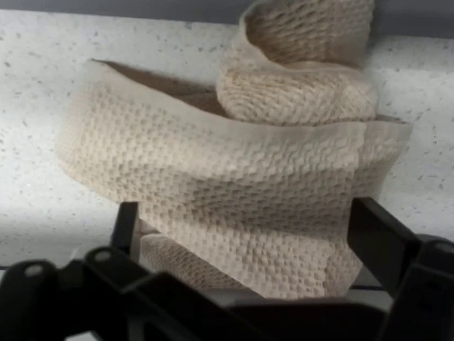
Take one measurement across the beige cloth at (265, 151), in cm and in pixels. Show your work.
Real size ≈ 15.0 cm
Edge pixels: (99, 193), (391, 121)
Size in pixels = √((391 - 99)² + (193 - 121)²) = 301 px
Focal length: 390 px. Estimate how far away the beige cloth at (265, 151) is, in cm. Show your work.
Distance = focal length · real size / size in pixels = 390 · 15.0 / 301 = 19.4 cm
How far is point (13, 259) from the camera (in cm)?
33.6
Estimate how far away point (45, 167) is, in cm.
25.5
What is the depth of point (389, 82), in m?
0.20
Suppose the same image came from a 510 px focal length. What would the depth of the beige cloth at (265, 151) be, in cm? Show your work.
Distance = focal length · real size / size in pixels = 510 · 15.0 / 301 = 25.4 cm
